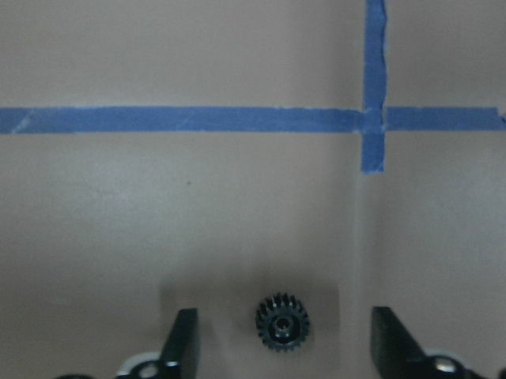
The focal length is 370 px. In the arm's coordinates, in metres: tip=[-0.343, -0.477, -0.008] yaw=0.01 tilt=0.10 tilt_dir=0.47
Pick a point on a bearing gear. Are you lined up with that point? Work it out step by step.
Bearing gear: pixel (281, 316)
Where the gripper would land: (283, 322)
Offset right in the picture ≈ -0.001 m
Offset up in the picture ≈ 0.005 m
Picture right, in the arm's axes = (cos(yaw), sin(yaw)) = (cos(0.01), sin(0.01)) = (1.000, 0.010)
Picture up, in the arm's axes = (-sin(yaw), cos(yaw)) = (-0.010, 1.000)
Move = offset right × picture right + offset up × picture up = -0.001 × (1.000, 0.010) + 0.005 × (-0.010, 1.000) = (-0.001, 0.005) m
Target = tip + move = (-0.343, -0.477) + (-0.001, 0.005) = (-0.344, -0.472) m
Distance to move = √((-0.001)² + 0.005²) = 0.005 m
Lined up (within 0.02 m)? 0.005 < 0.02, so yes
